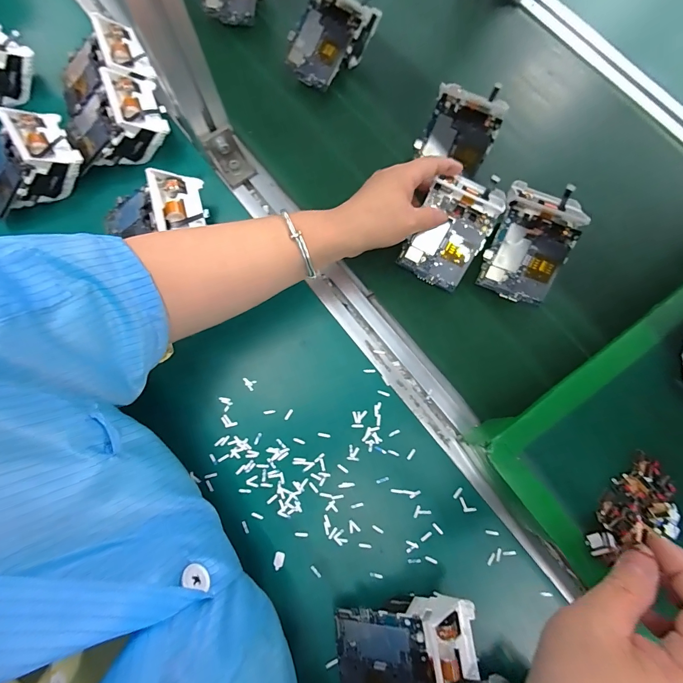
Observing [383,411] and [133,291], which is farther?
[383,411]

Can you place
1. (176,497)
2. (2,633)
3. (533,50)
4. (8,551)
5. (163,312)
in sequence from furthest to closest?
(533,50) → (163,312) → (176,497) → (8,551) → (2,633)

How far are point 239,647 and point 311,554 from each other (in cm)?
12.5

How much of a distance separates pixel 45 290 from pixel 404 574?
0.361 m

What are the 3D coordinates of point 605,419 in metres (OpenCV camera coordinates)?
(0.199, 0.059, 0.270)

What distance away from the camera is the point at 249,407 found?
362 millimetres

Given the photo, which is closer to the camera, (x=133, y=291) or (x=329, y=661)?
(x=133, y=291)

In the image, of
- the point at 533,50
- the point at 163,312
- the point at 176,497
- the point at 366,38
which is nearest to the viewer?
the point at 176,497

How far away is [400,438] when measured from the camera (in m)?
0.353

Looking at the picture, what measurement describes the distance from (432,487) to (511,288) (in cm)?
21.5

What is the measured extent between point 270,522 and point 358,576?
0.312ft

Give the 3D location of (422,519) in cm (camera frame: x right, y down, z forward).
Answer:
(7.7, 16.9, 33.9)

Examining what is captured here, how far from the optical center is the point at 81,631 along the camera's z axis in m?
0.154

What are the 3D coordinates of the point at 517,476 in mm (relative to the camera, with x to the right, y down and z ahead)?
(128, 98, 260)

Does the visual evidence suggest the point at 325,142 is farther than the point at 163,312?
Yes

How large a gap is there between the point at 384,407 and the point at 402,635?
0.598ft

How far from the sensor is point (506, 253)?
36.1 cm

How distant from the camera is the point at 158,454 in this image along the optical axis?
256mm

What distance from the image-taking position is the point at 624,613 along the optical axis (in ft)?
0.625

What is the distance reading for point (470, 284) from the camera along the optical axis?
37.6 cm

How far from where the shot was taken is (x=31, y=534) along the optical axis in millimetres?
178

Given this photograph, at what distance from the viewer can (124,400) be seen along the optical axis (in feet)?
0.902

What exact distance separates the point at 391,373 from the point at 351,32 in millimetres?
388
